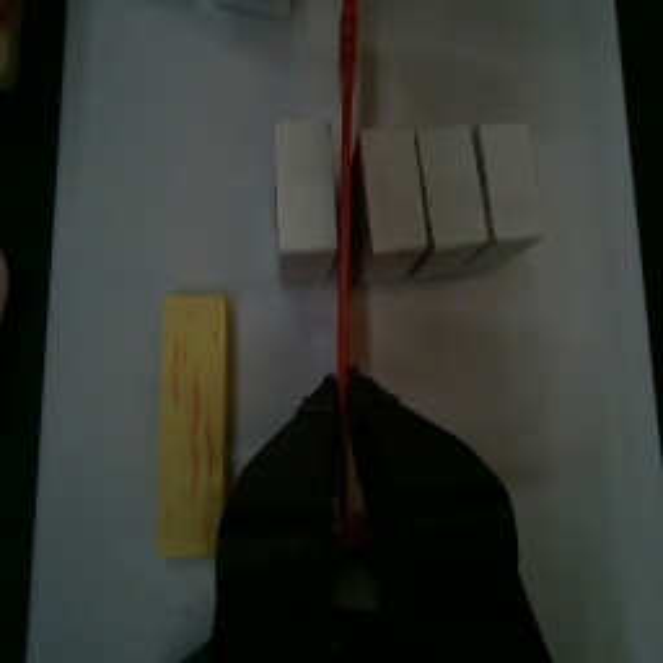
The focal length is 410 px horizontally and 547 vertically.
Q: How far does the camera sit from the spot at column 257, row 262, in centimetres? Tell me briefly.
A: Roughly 16.8 centimeters from the viewpoint.
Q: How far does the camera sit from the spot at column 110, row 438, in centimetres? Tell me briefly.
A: Roughly 16.2 centimeters from the viewpoint.
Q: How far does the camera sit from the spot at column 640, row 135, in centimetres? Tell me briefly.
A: Roughly 18.5 centimeters from the viewpoint.
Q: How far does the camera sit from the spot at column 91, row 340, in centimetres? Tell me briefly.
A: Roughly 16.2 centimeters from the viewpoint.
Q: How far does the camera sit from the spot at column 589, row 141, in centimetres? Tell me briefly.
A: Roughly 18.2 centimeters from the viewpoint.
